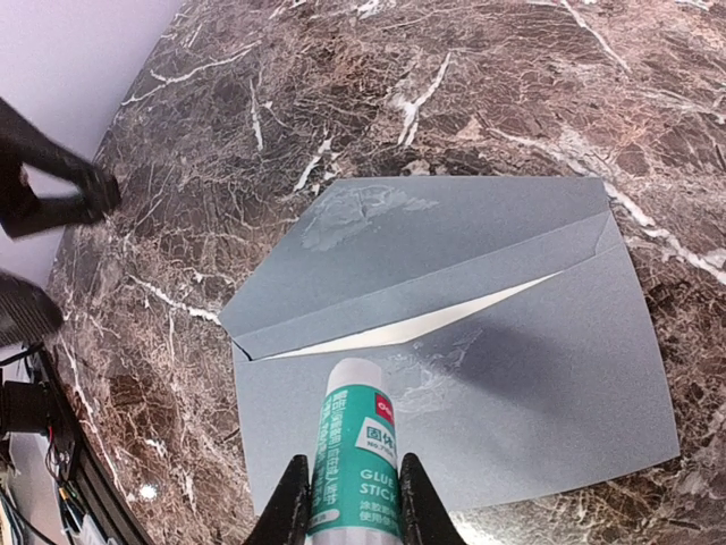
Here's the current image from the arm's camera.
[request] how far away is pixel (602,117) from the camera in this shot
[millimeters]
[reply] Roughly 154 millimeters from the viewpoint.
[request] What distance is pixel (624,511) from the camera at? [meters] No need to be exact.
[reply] Pixel (624,511) sits about 0.11 meters away.
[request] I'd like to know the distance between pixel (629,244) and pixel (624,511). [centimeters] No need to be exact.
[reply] Straight line: 11 centimeters.
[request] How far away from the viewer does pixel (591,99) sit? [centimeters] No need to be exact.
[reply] Depth: 16 centimeters.
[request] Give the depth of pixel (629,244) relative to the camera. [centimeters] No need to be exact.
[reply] Around 14 centimeters.
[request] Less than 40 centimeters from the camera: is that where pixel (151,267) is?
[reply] yep
